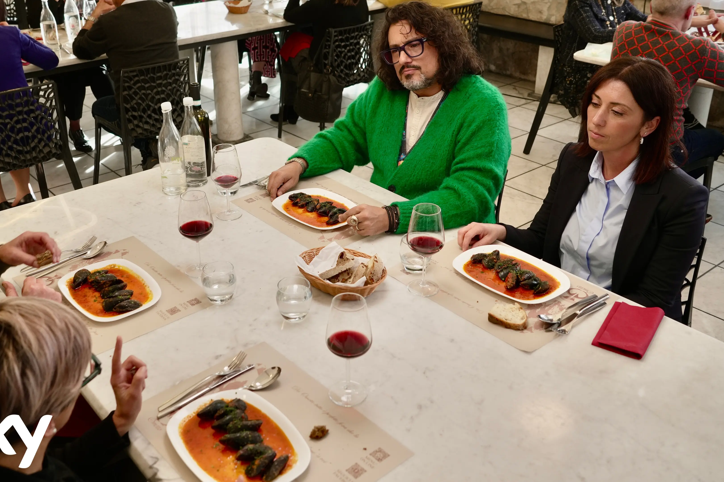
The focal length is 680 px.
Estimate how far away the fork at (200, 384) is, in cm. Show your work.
Edge pixels: (158, 416), (246, 355)
True size ≈ 22.7 cm
Apparent size = √((246 − 158)² + (416 − 355)²) = 107 px
Distance = focal length × true size / apparent size = 680 × 22.7 / 107 = 144.3 cm
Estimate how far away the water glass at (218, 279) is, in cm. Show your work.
Edge pixels: (218, 260), (218, 303)
True size ≈ 10.7 cm
Apparent size = 303 − 260 = 43 px
Distance = focal length × true size / apparent size = 680 × 10.7 / 43 = 169.2 cm
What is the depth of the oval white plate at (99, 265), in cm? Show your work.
Edge pixels: (71, 304), (149, 274)
True size ≈ 21.6 cm
Apparent size = √((149 − 71)² + (304 − 274)²) = 84 px
Distance = focal length × true size / apparent size = 680 × 21.6 / 84 = 174.9 cm
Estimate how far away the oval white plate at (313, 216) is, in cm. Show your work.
Edge pixels: (279, 196), (346, 224)
True size ≈ 23.5 cm
Apparent size = √((346 − 279)² + (224 − 196)²) = 73 px
Distance = focal length × true size / apparent size = 680 × 23.5 / 73 = 218.9 cm
